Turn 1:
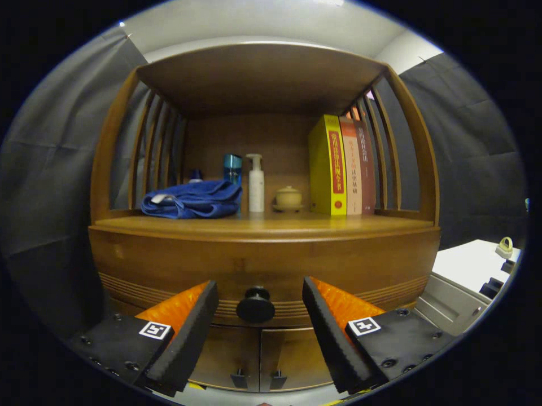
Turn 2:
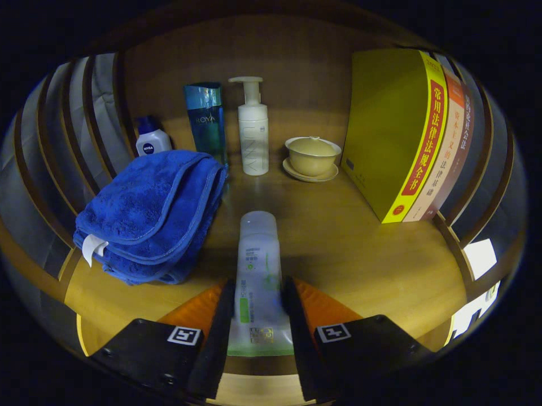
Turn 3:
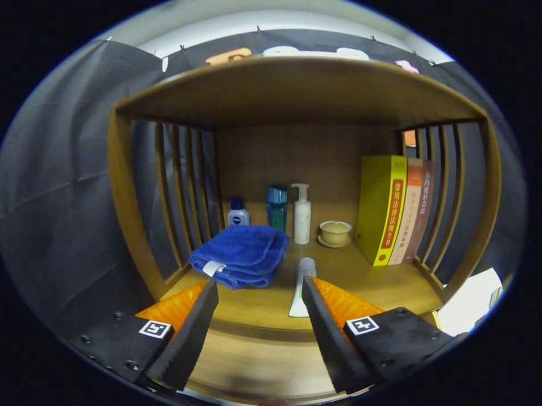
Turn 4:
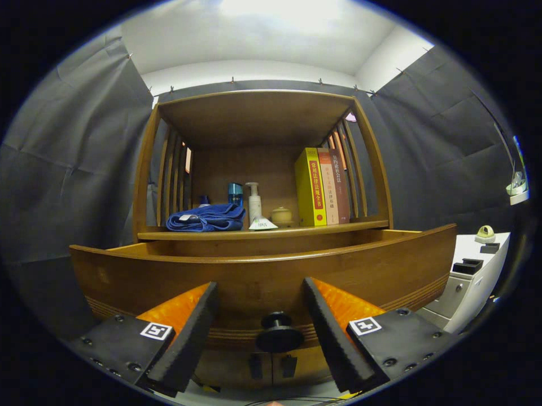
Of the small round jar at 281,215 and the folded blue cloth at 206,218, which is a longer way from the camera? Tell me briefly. the small round jar
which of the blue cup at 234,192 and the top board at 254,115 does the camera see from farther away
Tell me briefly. I think the blue cup.
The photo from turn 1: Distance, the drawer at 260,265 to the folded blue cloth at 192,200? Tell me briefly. Approximately 7.4 inches.
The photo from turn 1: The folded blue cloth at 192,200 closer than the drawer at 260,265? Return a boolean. False
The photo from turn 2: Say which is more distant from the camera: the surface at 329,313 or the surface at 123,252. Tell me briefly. The surface at 123,252 sits farther back.
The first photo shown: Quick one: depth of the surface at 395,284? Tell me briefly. Roughly 8.1 inches.
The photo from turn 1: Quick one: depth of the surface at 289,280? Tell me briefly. 7.9 inches from the camera.
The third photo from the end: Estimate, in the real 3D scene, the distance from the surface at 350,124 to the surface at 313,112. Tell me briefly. It's about 2.8 inches.
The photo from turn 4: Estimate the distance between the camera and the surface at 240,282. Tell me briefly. Its depth is about 5.6 inches.
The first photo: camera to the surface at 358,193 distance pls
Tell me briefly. Roughly 15.8 inches from the viewpoint.
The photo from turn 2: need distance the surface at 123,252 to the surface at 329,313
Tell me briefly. approx 6.6 inches
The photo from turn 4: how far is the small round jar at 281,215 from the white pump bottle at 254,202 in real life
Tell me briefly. Close to 4.4 inches.
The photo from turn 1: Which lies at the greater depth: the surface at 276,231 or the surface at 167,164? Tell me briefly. I think the surface at 167,164.
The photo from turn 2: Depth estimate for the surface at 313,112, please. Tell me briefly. It's roughly 10.4 inches from the lens.
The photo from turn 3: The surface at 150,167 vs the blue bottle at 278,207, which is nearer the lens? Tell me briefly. The blue bottle at 278,207 is closest.
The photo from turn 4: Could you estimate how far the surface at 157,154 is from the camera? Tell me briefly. The camera is 40.3 inches from the surface at 157,154.
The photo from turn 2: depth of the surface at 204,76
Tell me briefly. Depth: 8.0 inches.
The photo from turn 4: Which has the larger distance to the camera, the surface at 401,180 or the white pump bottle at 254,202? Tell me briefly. The surface at 401,180 is farther.
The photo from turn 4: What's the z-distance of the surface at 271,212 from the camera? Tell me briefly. Approximately 27.5 inches.
